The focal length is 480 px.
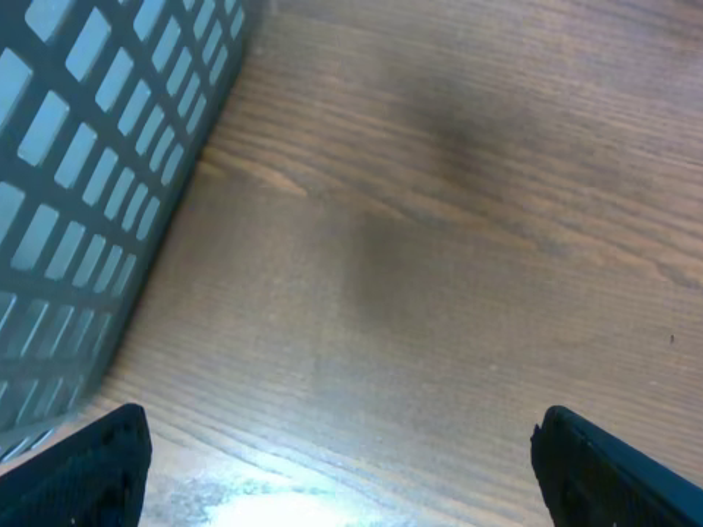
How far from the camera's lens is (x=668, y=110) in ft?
1.132

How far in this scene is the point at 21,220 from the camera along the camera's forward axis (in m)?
0.169

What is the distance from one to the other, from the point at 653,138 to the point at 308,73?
0.253 m

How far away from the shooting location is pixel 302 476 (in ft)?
0.958

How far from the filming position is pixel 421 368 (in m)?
0.306

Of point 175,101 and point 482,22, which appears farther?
point 482,22

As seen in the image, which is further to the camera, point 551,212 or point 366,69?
point 366,69

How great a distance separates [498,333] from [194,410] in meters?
0.203

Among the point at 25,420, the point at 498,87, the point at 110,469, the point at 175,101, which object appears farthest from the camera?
the point at 498,87

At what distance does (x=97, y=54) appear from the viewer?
0.589 feet

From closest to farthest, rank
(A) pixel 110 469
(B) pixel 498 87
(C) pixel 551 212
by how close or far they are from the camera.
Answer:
(A) pixel 110 469
(C) pixel 551 212
(B) pixel 498 87

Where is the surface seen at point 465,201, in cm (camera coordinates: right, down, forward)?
(7.8, -4.3, 33.1)

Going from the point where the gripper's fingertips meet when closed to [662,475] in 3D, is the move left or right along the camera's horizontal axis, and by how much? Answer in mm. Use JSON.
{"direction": "right", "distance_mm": 47}

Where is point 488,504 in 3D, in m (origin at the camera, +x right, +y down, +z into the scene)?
(0.082, 0.145, 0.287)

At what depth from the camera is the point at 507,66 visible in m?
0.356

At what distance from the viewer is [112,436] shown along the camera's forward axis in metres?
0.081

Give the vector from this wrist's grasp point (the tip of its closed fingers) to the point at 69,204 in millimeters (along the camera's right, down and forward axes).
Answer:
(-114, -59, 100)

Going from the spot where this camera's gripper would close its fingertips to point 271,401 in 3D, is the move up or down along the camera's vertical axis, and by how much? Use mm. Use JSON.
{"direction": "down", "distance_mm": 55}

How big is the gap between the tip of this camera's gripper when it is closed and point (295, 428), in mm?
218

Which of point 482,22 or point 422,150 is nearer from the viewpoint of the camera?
point 422,150

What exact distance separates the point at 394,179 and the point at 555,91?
0.137 m

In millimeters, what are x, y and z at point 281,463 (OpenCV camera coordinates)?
(-43, 124, 294)

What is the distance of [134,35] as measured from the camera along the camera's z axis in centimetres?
19.8

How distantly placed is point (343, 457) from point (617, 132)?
0.293 metres

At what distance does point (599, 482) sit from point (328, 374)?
0.791 ft

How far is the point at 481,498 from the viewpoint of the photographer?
0.288 metres

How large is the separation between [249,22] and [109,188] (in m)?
0.215
